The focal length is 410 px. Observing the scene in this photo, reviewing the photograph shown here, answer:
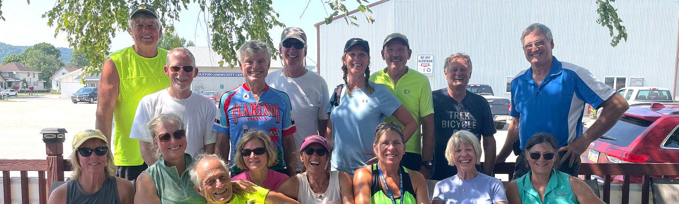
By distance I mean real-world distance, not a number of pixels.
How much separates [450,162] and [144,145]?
222 cm

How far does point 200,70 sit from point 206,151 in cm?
3989

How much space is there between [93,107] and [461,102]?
3178 cm

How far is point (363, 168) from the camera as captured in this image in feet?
9.82

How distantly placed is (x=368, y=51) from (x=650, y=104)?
439 cm

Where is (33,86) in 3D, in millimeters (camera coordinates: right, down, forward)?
(-55210, -2797, 74312)

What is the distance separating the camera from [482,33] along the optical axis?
2202cm

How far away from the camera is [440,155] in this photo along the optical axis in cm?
356

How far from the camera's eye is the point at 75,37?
546 centimetres

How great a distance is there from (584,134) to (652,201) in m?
1.28

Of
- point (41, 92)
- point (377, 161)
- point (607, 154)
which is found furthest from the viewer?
point (41, 92)

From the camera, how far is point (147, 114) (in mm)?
2998

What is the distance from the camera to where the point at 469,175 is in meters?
2.99

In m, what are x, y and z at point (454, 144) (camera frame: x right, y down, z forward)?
(0.83, 0.31, 2.98)

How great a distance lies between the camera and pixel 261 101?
3123 millimetres

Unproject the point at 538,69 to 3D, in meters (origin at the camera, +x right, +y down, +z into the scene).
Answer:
(1.61, -0.26, 3.33)

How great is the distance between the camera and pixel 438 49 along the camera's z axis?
22.4m

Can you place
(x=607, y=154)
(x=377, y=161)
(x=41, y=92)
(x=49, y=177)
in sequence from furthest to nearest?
(x=41, y=92) → (x=607, y=154) → (x=49, y=177) → (x=377, y=161)

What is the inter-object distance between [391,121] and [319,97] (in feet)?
2.17

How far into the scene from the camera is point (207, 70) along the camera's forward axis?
41219mm

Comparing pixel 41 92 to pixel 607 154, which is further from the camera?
pixel 41 92

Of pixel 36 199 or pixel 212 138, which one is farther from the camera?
pixel 36 199

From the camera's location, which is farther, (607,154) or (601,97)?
(607,154)
